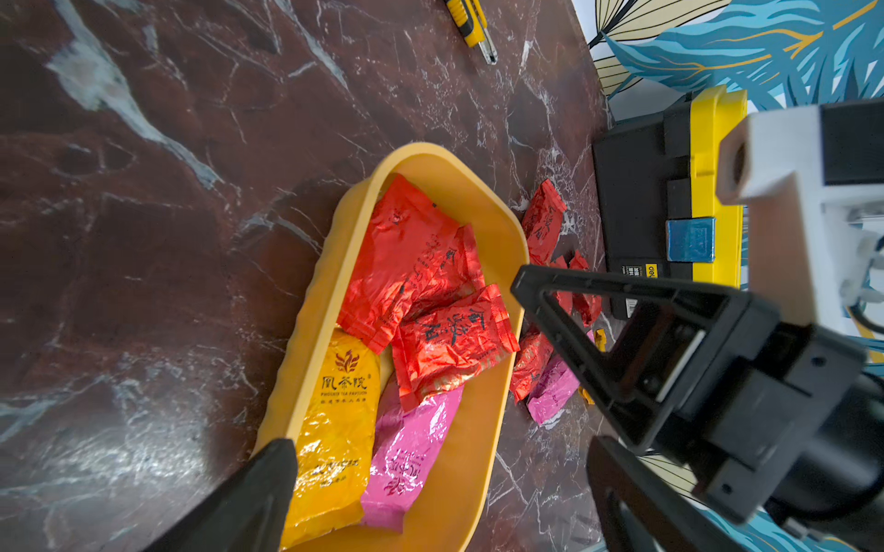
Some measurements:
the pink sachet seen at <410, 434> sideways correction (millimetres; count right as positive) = -21
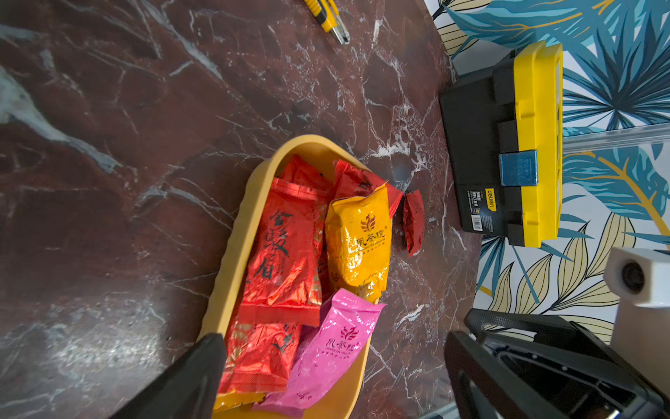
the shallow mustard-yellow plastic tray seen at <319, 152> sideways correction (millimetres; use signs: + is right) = -12
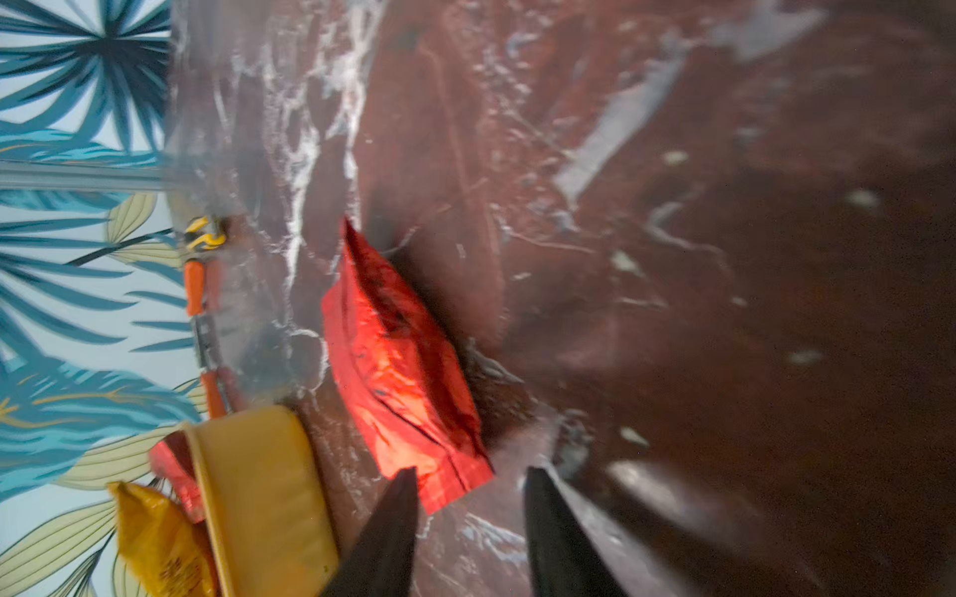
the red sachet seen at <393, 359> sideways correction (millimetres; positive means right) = -25
